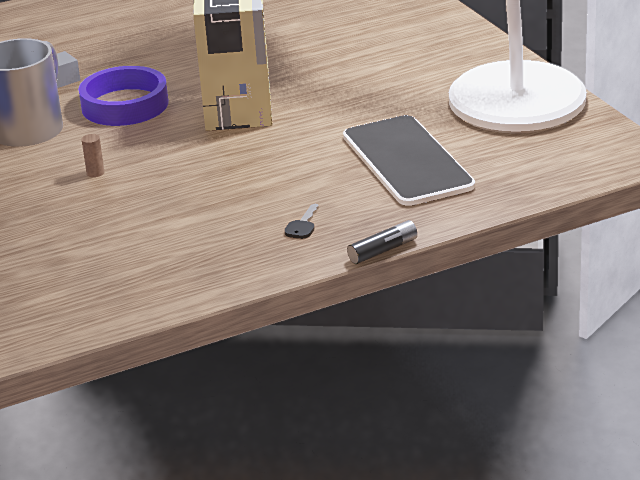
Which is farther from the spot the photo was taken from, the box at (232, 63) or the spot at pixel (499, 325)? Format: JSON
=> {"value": "spot at pixel (499, 325)"}
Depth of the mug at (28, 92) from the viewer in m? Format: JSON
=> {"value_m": 1.69}
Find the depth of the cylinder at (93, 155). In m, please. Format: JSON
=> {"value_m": 1.64}
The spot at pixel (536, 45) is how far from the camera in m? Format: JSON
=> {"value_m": 2.45}
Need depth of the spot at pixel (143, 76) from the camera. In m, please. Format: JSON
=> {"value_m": 1.80}
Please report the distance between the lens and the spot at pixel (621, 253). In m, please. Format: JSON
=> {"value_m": 2.74}
